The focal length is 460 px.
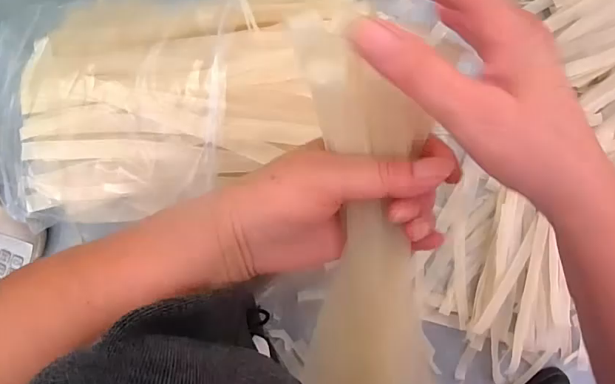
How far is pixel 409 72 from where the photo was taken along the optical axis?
0.17 meters

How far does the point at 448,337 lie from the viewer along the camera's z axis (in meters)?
0.55

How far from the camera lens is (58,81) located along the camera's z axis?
372mm

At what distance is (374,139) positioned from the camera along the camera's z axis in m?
0.22

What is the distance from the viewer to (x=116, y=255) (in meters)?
0.23

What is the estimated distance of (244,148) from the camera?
0.37 meters

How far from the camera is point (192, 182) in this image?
0.38 m

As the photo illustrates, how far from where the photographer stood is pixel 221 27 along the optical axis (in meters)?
0.38

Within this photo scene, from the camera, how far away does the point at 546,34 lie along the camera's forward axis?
0.17 m
